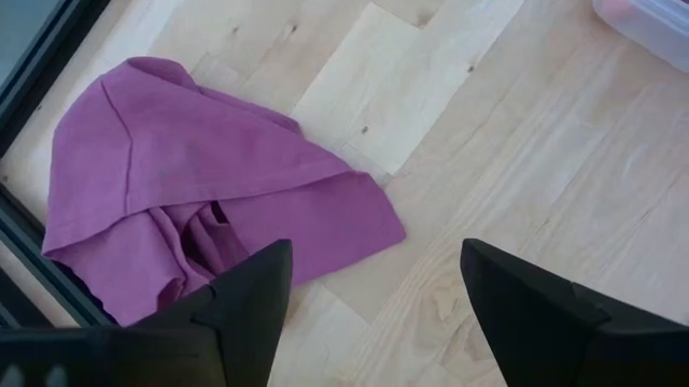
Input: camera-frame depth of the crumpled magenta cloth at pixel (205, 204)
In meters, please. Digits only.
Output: 0.239
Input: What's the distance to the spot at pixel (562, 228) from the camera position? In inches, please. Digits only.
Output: 8.7
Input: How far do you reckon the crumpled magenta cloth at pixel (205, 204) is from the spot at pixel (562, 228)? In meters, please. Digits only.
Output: 0.236
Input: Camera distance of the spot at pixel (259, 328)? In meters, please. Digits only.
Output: 0.078
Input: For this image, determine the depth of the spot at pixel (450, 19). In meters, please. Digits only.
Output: 0.248
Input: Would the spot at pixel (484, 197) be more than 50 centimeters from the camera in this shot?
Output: No.
